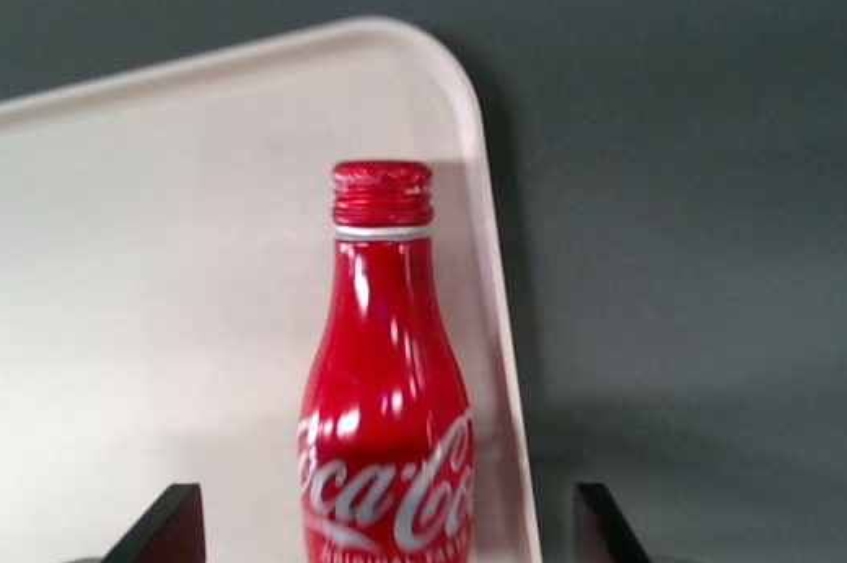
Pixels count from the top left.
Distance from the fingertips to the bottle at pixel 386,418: 0.021 meters.
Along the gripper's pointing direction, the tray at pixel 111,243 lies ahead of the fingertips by 0.089 meters.
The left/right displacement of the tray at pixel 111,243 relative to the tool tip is 0.108 meters left.
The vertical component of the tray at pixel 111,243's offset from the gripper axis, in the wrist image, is 0.057 meters up.
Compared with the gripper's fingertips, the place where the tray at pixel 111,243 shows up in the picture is higher.
